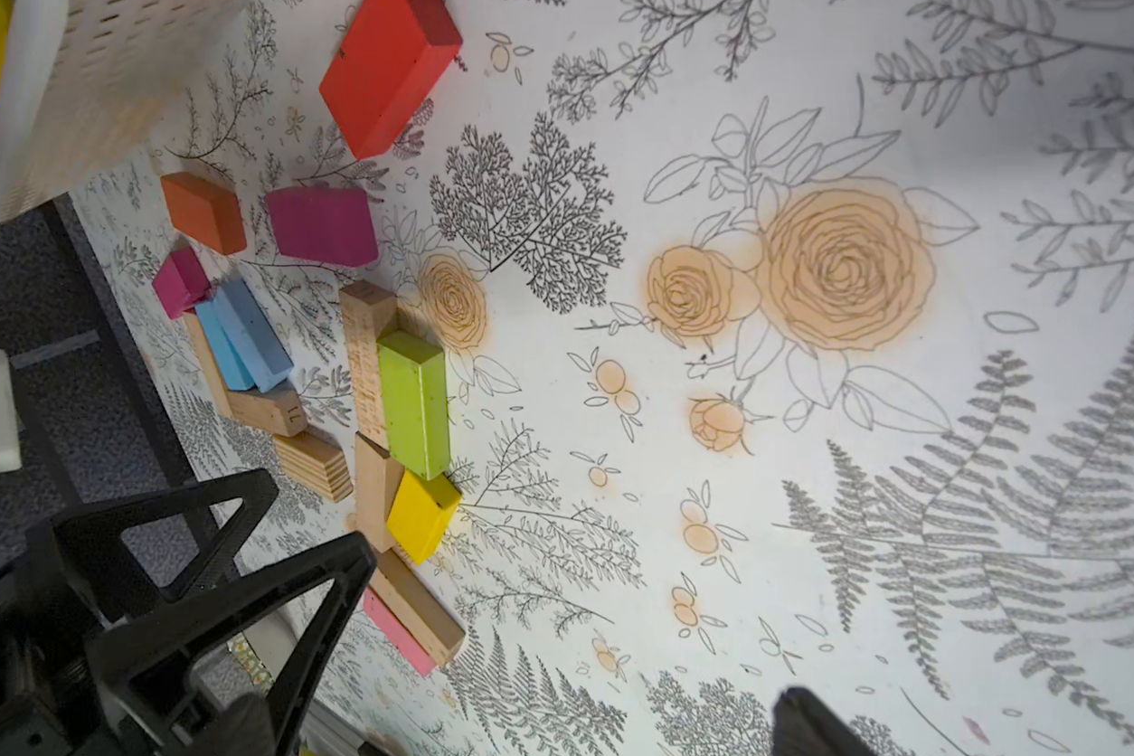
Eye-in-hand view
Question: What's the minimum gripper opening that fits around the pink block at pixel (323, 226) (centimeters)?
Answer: 3.1cm

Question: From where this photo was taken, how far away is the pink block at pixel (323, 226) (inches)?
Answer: 10.5in

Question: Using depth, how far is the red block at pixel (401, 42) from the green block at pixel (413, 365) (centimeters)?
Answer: 11.7cm

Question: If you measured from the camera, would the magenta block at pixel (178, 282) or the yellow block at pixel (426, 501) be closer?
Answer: the yellow block

